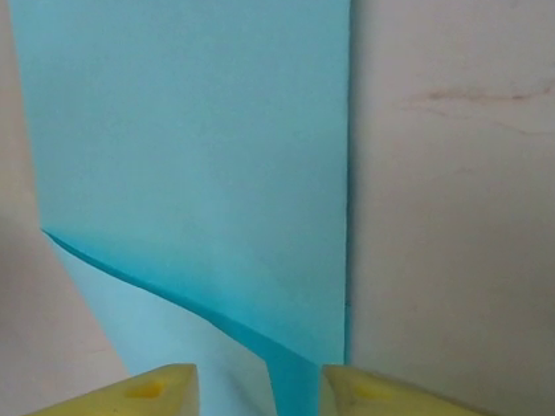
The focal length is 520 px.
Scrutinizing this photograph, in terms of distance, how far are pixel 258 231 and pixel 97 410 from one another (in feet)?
0.156

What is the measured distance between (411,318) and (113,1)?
0.092 metres

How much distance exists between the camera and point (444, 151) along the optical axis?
8.3 cm

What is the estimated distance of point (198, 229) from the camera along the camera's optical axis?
11.6 cm

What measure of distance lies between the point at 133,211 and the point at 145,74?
1.33 inches

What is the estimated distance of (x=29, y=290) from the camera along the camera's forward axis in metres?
0.166

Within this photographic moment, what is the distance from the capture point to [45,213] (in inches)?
5.89

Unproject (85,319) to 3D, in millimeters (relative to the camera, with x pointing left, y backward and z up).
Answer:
(57, -152, -33)

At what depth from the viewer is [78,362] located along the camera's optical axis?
0.160 m

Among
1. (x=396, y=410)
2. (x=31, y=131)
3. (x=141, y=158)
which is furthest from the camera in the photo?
(x=31, y=131)

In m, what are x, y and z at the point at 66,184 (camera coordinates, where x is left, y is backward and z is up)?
(0.058, -0.140, 0.006)

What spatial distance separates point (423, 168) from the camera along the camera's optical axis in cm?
8.5

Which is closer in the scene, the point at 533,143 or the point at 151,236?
the point at 533,143

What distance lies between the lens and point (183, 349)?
5.05 inches

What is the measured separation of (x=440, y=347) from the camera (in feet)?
0.300

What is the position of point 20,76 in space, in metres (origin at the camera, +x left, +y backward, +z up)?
(0.072, -0.141, 0.037)

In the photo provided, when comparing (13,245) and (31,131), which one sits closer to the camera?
(31,131)

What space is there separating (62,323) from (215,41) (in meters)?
0.106

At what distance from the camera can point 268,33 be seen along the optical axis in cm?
9.5

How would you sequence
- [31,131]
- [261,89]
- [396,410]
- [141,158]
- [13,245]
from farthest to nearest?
1. [13,245]
2. [31,131]
3. [141,158]
4. [261,89]
5. [396,410]

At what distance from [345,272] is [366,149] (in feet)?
0.077

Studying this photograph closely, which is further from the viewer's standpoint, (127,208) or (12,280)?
(12,280)
